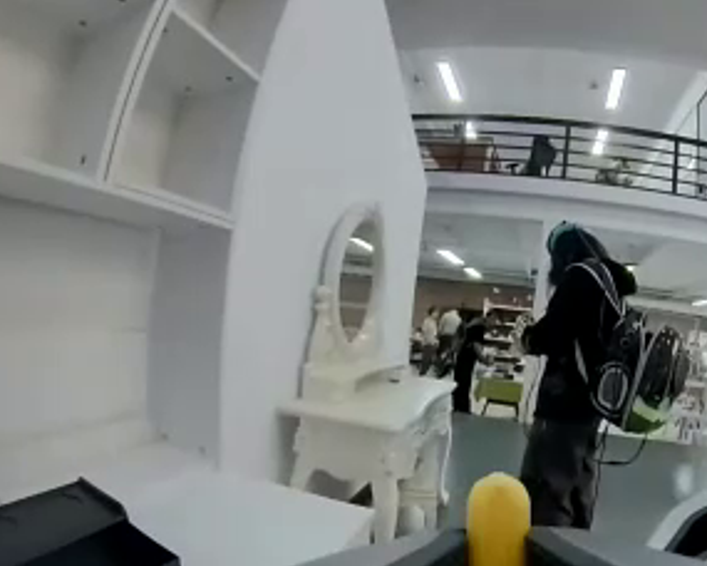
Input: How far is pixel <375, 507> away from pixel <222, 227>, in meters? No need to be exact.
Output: 0.98
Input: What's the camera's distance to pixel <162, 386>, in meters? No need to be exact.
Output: 0.87
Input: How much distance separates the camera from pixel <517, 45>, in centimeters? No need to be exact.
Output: 389
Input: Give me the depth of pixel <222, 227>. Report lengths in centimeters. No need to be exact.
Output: 80
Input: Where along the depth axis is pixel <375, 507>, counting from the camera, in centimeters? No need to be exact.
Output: 116
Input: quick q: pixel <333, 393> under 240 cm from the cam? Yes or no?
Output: Yes
